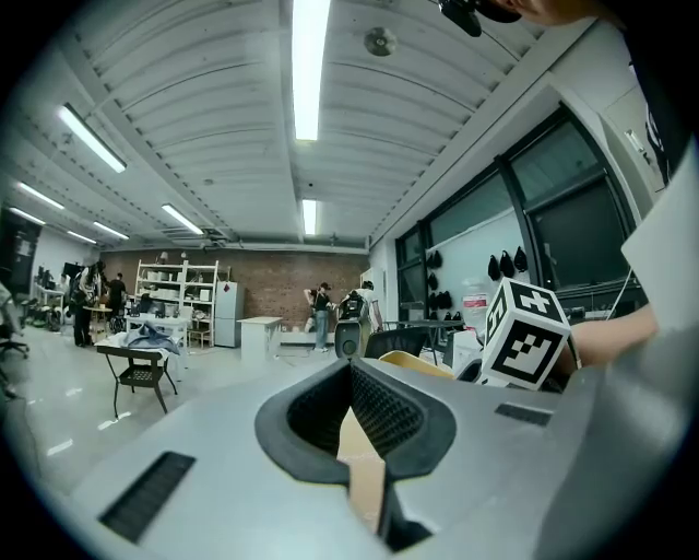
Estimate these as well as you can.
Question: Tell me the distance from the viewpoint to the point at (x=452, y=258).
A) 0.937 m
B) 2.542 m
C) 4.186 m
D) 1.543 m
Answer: B

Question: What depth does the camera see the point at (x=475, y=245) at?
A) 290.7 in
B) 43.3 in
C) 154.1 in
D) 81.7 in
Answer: D

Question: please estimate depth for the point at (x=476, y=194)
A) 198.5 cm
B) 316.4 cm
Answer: A

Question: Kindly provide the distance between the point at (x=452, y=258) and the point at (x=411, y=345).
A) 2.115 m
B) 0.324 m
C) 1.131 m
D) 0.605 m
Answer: A

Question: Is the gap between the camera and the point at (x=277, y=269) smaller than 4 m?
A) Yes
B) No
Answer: B

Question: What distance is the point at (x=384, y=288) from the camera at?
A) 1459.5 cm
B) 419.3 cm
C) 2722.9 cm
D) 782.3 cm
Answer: B

